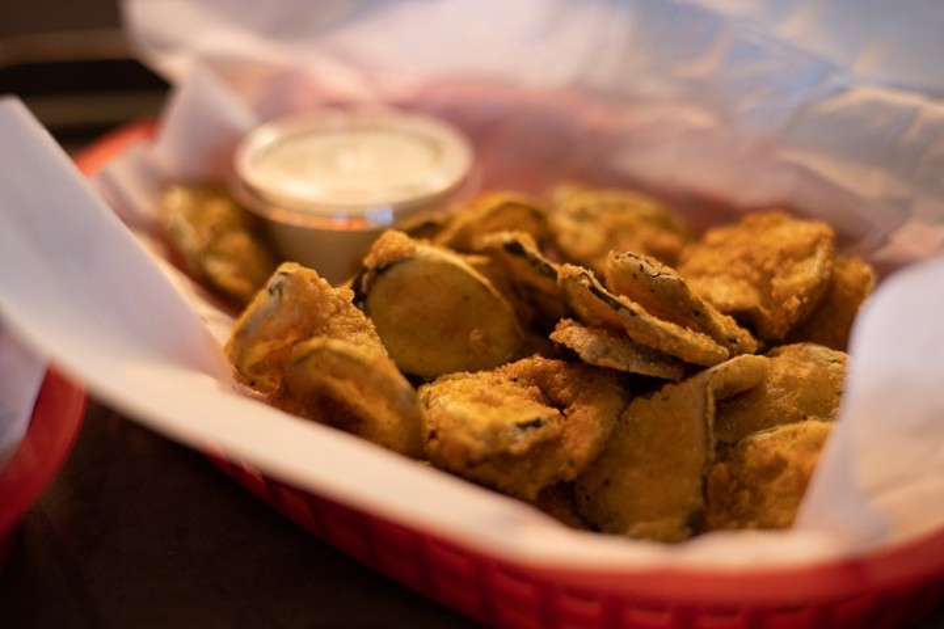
Based on the photo, the length of the ramekin of sauce at x=346, y=178 is estimated at 2.6 inches.
In real life, the breaded pickle chip at x=521, y=422 is about 1.6 inches long.
Seen from the camera, the breaded pickle chip at x=521, y=422 lies at a depth of 11.8 inches.
Seen from the camera, the ramekin of sauce at x=346, y=178 lies at a depth of 16.7 inches.
